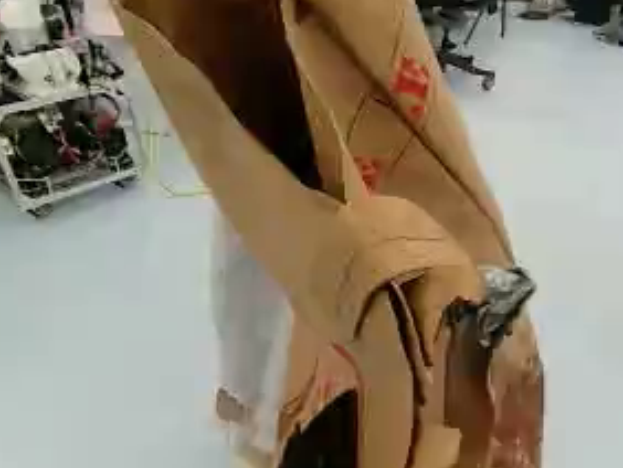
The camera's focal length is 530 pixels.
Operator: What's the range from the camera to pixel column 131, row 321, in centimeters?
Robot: 155.0 centimeters
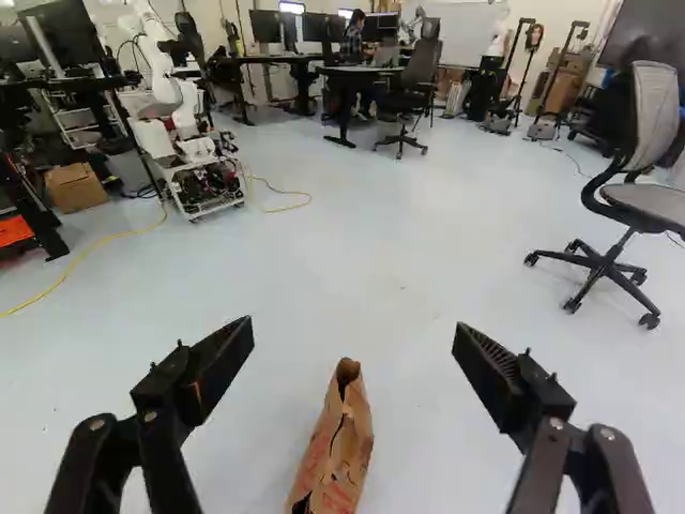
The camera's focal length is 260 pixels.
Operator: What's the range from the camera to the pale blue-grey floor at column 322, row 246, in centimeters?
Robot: 168.1 centimeters
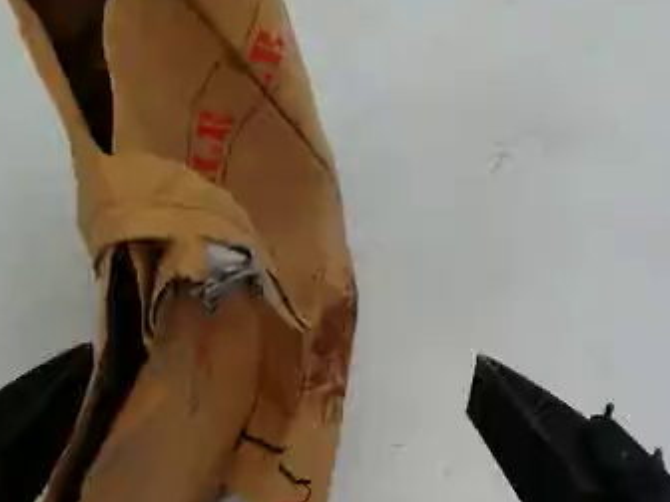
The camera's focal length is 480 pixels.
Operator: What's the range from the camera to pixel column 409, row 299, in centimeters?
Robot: 43.4 centimeters
